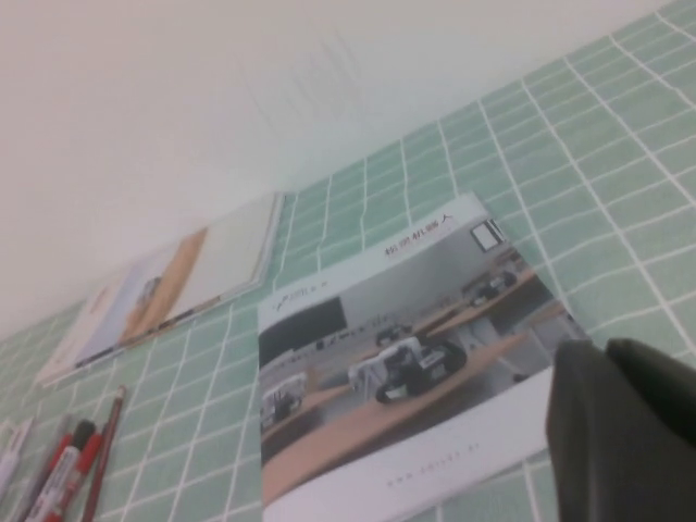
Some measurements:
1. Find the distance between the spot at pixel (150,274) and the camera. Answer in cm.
82.7
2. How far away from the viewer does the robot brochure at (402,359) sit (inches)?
17.1
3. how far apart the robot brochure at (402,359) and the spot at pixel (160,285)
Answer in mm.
429
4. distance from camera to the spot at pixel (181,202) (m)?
0.827
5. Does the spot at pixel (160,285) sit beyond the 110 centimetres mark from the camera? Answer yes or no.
no
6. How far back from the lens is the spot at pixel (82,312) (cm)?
85.2
